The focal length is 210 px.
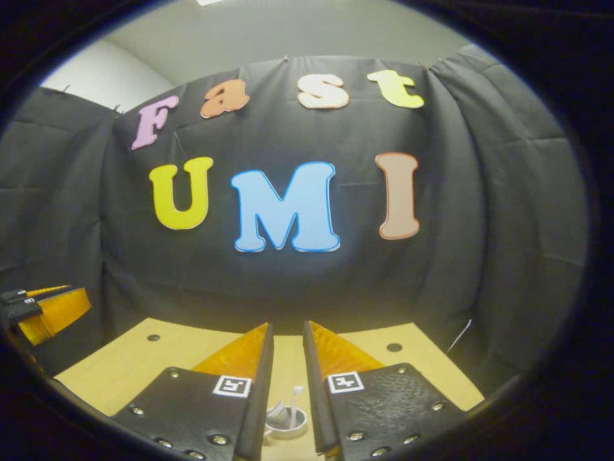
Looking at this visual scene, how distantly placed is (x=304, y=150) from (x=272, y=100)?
0.940 ft

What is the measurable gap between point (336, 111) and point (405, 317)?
0.87m

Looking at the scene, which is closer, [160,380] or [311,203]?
[160,380]

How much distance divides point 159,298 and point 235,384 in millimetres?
983

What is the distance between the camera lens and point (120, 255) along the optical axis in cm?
74.5

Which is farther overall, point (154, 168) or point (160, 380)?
point (154, 168)

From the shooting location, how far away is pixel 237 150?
663 mm

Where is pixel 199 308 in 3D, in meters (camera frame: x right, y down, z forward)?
(-0.431, 0.358, 0.722)

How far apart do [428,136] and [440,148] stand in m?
0.07

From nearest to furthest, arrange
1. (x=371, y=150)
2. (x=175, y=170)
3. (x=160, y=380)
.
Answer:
(x=160, y=380), (x=371, y=150), (x=175, y=170)

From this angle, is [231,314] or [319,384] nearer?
[319,384]

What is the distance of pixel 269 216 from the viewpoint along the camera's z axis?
65.2 cm

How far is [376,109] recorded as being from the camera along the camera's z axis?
0.61m

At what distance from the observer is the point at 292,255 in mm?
656

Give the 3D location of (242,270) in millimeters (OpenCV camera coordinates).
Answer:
(-218, 153, 684)

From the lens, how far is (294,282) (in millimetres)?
662

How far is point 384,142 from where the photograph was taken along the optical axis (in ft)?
2.02

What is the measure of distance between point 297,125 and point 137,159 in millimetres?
767

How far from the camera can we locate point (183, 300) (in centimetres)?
73.2

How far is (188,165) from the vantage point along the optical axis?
0.69m

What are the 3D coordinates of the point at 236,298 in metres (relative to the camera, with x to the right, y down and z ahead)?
(-0.251, 0.274, 0.693)

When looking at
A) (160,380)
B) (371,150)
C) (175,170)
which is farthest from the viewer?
(175,170)

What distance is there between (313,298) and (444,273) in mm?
498
